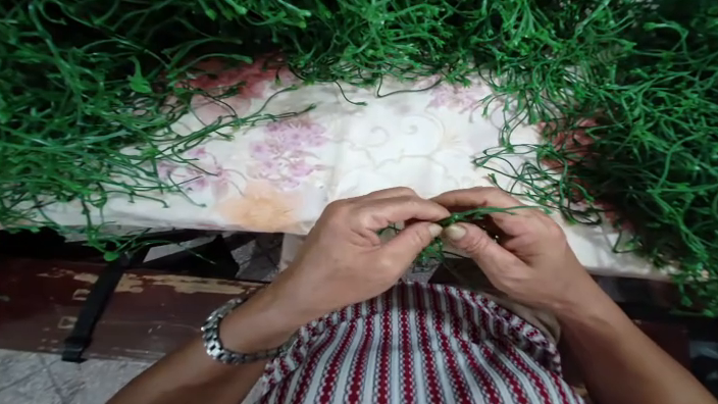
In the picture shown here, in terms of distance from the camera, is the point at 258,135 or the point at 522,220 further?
the point at 258,135

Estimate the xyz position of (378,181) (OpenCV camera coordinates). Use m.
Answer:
(0.018, -0.025, 0.286)

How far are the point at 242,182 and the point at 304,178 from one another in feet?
0.178

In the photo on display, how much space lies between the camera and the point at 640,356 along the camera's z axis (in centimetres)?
20.0

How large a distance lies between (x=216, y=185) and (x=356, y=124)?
144 millimetres

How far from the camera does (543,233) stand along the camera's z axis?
0.179 metres

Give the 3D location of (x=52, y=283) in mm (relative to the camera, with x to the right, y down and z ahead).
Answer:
(-493, 169, 628)

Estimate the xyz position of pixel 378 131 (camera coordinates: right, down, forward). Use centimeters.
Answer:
(1.8, -8.9, 29.7)

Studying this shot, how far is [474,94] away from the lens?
0.293 m

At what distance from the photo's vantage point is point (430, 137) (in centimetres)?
28.9

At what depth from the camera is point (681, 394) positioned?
20.5 cm

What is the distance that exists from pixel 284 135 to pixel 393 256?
0.198 metres

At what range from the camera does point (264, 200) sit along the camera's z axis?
0.967ft

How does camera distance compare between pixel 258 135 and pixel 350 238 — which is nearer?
pixel 350 238

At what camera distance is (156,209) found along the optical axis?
1.008 feet

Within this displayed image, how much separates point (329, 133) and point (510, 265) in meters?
0.212

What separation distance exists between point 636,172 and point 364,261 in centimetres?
22.3

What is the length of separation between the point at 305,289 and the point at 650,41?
404 mm

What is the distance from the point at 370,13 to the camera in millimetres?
153

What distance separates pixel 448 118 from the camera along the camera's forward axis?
0.291 metres
